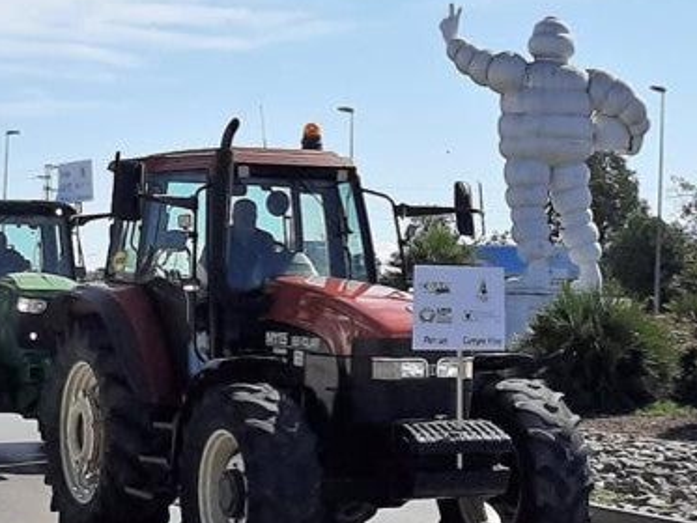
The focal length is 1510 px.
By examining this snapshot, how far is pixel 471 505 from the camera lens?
944 centimetres

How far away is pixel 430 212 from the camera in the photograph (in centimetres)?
1034

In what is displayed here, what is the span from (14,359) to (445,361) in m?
7.70

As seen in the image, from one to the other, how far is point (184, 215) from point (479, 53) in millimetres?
22598

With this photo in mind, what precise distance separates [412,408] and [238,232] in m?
1.66

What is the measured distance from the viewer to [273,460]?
26.0ft

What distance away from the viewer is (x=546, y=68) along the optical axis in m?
31.2

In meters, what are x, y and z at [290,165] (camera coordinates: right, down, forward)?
(-0.37, -0.62, 9.73)

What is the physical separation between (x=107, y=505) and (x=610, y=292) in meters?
15.4

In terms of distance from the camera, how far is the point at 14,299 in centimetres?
1533

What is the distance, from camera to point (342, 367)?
861 centimetres

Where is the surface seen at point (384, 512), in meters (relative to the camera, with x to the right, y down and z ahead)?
(0.29, 2.09, 12.54)

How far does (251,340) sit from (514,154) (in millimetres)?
23053

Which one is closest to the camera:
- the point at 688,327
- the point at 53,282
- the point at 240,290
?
the point at 240,290

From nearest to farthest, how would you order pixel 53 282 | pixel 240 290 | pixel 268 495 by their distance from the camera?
pixel 268 495, pixel 240 290, pixel 53 282

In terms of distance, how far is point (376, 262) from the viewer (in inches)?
390

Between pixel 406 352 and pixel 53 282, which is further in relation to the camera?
pixel 53 282

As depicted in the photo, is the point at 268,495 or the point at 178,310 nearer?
the point at 268,495

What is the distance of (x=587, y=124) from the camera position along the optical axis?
31549mm

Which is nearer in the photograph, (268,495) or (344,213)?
(268,495)

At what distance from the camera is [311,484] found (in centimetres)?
798

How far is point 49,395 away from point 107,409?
1.42 metres

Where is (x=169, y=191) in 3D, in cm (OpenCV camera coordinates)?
(-120, -47, 1005)
